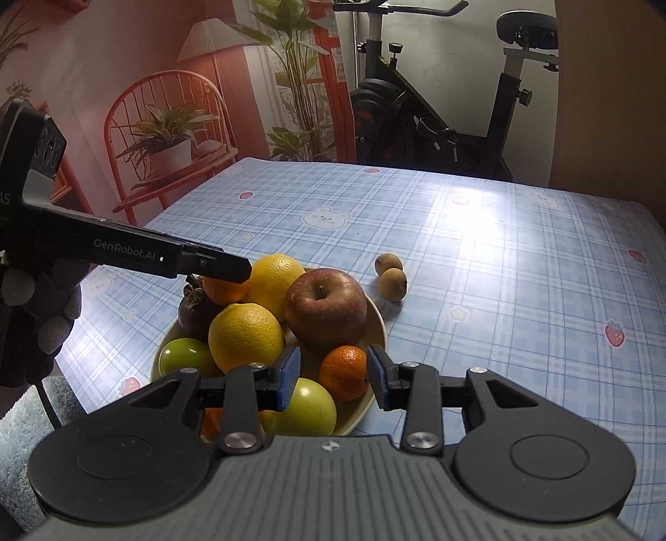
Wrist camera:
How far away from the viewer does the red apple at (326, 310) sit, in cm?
20.9
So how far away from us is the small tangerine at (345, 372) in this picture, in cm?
18.8
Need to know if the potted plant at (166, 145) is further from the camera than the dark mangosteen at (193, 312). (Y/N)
Y
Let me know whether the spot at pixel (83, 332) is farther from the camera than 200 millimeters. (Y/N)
Y
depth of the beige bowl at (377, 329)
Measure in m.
0.227
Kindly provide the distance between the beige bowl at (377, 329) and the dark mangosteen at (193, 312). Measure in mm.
145
